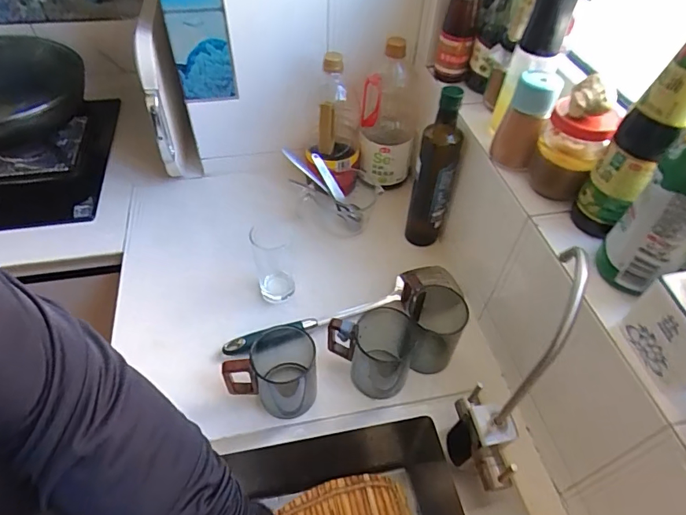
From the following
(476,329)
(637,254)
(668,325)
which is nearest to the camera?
(668,325)

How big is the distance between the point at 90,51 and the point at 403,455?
1027 mm

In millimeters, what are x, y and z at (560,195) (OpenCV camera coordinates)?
(252, -71, 522)

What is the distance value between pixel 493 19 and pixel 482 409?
49.9 centimetres

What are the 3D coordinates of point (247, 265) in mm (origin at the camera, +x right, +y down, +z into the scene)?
(-163, 14, 772)

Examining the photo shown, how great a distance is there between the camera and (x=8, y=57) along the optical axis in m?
0.805

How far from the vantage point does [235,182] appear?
0.848 m

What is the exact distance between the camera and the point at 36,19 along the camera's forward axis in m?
0.874

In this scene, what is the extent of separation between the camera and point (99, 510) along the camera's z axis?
293mm

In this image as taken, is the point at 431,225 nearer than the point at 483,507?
No

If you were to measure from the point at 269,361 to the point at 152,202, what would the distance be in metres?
0.423

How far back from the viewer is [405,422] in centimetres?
59.2

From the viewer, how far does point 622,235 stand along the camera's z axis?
0.431 m

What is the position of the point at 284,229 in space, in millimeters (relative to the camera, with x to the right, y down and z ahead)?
(-104, -50, 798)

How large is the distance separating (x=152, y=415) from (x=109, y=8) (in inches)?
34.70

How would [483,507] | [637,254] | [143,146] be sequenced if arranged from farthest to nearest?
[143,146] → [483,507] → [637,254]

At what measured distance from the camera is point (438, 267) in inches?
29.57

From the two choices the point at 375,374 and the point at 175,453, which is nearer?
the point at 175,453

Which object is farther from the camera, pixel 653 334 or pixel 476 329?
pixel 476 329

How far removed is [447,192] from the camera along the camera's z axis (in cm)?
69.2

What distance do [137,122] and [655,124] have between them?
1.074m

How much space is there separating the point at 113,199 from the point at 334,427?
22.61 inches

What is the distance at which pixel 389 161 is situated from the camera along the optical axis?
0.817 meters
